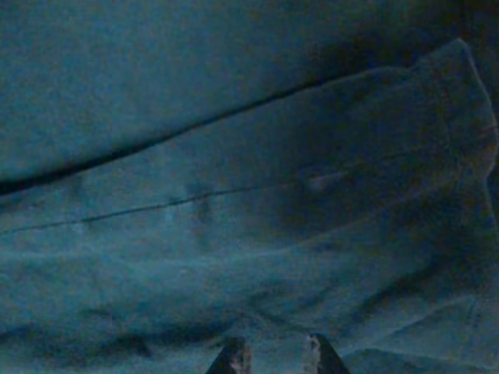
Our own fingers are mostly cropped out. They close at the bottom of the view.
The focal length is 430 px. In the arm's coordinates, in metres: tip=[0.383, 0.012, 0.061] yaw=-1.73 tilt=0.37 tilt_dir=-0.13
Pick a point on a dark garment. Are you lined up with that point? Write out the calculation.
Dark garment: pixel (184, 162)
Spot straight below the gripper: (279, 287)
Error right in the picture ≈ -0.037 m
Error up in the picture ≈ 0.050 m
Picture right, in the arm's axes = (cos(yaw), sin(yaw)) = (cos(-1.73), sin(-1.73)) = (-0.159, -0.987)
Picture up, in the arm's axes = (-sin(yaw), cos(yaw)) = (0.987, -0.159)
Move = error right × picture right + error up × picture up = -0.037 × (-0.159, -0.987) + 0.050 × (0.987, -0.159) = (0.055, 0.029) m
New position = tip + move = (0.383, 0.012) + (0.055, 0.029) = (0.438, 0.041) m
Distance to move = √(0.055² + 0.029²) = 0.062 m
Lined up (within 0.02 m)? 0.062 ≥ 0.02, so no
